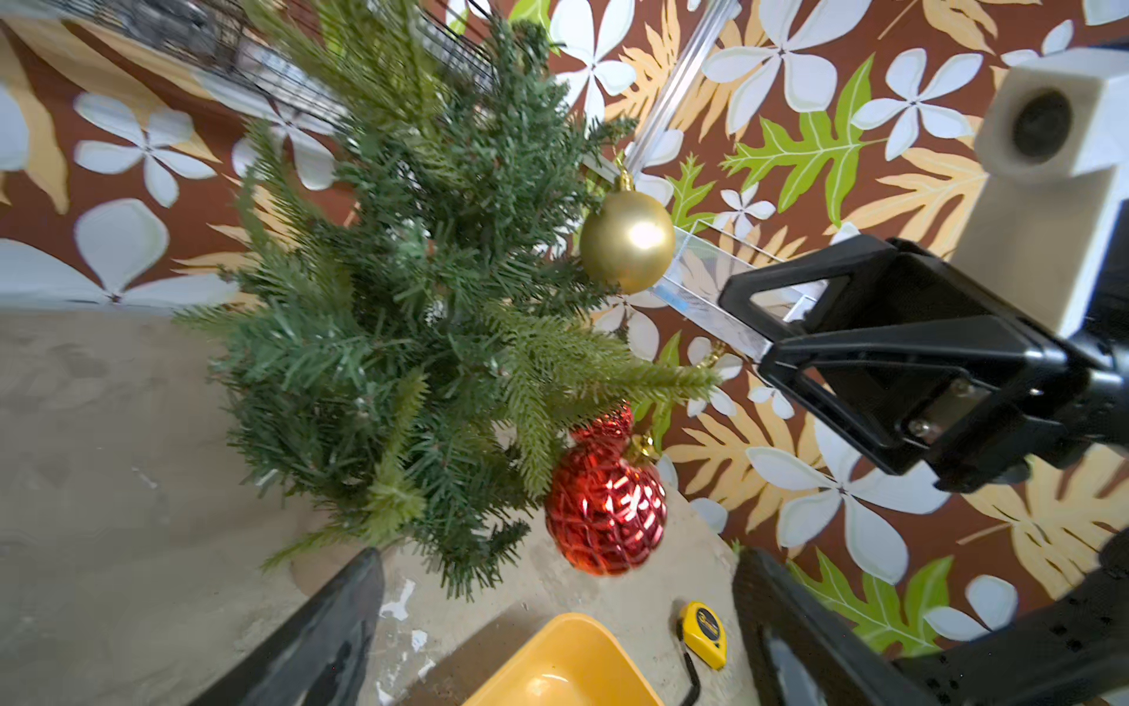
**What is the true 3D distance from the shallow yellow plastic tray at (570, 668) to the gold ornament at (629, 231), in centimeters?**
35.7 centimeters

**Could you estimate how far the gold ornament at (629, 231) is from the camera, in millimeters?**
220 millimeters

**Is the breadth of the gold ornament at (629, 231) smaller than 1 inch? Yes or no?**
no

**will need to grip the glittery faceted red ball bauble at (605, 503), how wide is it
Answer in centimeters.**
5.7 centimeters

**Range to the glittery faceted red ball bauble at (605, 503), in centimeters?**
17.8 centimeters

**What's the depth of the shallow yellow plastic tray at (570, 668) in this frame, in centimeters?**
35.5 centimeters

